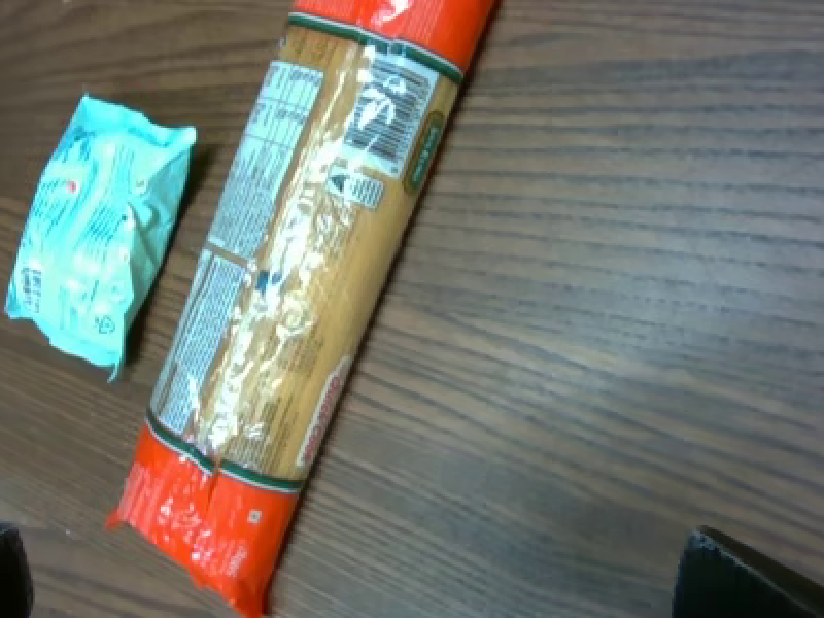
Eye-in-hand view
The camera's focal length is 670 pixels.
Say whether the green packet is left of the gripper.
Yes

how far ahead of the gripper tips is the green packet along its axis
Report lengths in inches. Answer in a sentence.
Measured along the approach axis, the fingertips are short of the green packet by 9.5 inches.

